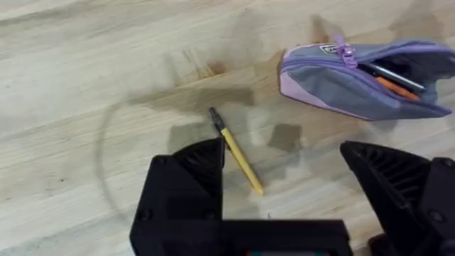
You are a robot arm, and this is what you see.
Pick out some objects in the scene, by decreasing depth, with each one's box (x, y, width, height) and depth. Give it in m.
1. yellow pen: [209, 107, 55, 88]; 0.372 m
2. orange pen: [376, 77, 44, 23]; 0.363 m
3. purple gray pencil case: [279, 36, 176, 84]; 0.310 m

